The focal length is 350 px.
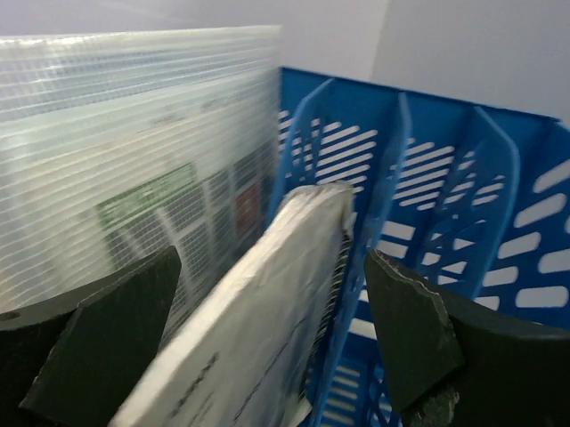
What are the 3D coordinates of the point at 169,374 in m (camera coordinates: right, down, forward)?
(-0.030, 0.040, 0.088)

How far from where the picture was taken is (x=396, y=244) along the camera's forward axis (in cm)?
31.0

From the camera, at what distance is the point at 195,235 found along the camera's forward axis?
0.199 m

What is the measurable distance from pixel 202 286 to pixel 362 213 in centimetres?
15.4

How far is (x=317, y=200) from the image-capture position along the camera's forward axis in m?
0.181

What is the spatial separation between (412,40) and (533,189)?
0.324m

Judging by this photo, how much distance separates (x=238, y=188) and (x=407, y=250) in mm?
165

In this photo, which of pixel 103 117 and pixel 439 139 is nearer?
pixel 103 117

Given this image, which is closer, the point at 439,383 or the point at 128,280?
the point at 439,383

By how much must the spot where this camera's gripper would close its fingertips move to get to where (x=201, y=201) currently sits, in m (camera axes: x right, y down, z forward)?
(-0.041, -0.026, 0.047)

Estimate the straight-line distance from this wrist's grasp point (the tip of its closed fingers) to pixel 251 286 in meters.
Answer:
0.025

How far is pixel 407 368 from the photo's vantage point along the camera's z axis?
9.9cm

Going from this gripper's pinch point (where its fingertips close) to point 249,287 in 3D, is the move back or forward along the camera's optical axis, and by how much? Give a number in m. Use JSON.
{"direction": "back", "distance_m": 0.024}

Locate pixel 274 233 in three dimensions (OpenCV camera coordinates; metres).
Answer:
(-0.004, 0.006, 0.149)

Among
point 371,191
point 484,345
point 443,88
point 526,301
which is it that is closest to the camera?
point 484,345

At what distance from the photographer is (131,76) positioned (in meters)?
0.140

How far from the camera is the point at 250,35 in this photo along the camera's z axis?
21.5 centimetres

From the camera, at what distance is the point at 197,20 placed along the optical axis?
0.379m

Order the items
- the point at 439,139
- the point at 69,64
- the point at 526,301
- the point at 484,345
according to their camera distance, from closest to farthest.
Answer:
1. the point at 484,345
2. the point at 69,64
3. the point at 526,301
4. the point at 439,139

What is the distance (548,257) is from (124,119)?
9.20 inches

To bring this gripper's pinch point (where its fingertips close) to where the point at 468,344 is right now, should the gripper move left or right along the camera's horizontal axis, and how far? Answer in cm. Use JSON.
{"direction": "right", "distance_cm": 4.2}

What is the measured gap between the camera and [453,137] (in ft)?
0.848

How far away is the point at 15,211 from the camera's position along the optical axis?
4.42 inches

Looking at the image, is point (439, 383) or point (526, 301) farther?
point (526, 301)

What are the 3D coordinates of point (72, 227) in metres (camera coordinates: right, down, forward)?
(-0.080, 0.003, 0.131)

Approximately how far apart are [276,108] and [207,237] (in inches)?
4.85

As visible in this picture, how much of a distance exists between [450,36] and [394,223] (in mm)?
280
